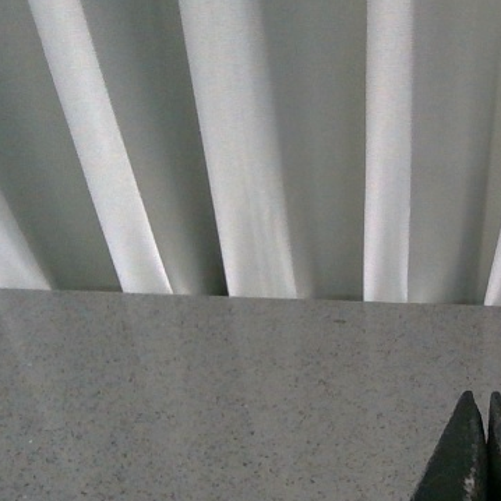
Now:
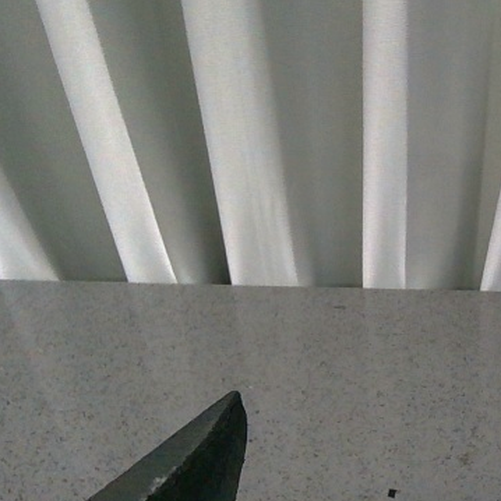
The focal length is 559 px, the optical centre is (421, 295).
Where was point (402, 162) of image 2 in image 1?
[406, 173]
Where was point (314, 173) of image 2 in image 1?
[315, 183]
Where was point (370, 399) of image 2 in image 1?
[370, 421]
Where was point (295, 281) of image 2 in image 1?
[293, 293]
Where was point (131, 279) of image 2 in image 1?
[126, 289]
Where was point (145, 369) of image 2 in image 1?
[137, 385]
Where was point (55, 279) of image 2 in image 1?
[47, 288]
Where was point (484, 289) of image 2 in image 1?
[489, 304]
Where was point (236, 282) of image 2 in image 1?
[233, 294]
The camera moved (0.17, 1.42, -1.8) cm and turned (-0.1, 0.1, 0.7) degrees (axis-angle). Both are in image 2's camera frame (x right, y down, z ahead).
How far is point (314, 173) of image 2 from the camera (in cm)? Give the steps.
Same point in image 1: (315, 183)
Lens distortion: small
Without the rotation = (315, 183) rotated by (0.1, -0.1, -0.7) degrees = (313, 183)
Parallax in y = 183 - 173 = 10 px
Pixels from centre = 183 - 295 = -112 px
Depth = (focal length * move down - pixels from centre * move ahead) / parallax = (559 * 1.42 - (-112) * (-1.8)) / 10 = (793.78 - 201.6) / 10 = 592.18 / 10 = 59.2 cm
